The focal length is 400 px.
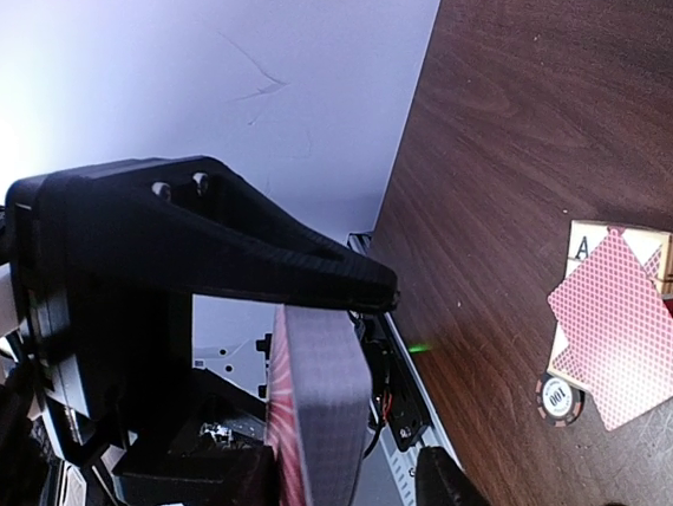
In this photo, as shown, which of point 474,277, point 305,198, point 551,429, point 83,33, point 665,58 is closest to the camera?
point 665,58

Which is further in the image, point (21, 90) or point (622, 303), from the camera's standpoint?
point (21, 90)

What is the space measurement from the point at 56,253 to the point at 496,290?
0.940 feet

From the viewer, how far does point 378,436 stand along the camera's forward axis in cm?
42.2

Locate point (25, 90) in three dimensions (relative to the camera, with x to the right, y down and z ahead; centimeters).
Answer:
(-39.4, -20.5, 37.1)

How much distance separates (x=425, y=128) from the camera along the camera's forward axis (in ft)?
1.33

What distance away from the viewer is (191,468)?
10.9 cm

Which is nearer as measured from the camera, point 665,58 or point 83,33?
point 665,58

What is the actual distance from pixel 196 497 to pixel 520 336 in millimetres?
236

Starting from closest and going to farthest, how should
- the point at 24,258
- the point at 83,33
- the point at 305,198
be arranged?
1. the point at 24,258
2. the point at 83,33
3. the point at 305,198

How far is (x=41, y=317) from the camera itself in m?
0.09

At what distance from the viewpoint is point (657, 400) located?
138mm

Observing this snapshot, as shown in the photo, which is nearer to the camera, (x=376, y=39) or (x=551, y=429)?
(x=551, y=429)

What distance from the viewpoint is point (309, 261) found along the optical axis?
9.2cm

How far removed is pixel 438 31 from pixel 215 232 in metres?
0.39

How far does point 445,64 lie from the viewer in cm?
36.4

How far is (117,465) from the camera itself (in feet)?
0.34

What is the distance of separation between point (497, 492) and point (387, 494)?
0.687 ft

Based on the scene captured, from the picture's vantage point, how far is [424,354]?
1.280 ft

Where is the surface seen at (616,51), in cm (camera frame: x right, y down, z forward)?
(16.8, -12.1, 17.8)

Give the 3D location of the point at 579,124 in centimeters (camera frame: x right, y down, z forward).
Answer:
(15.4, -8.2, 21.4)

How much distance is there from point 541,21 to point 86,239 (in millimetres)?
309

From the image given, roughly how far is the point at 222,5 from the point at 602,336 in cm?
46.2
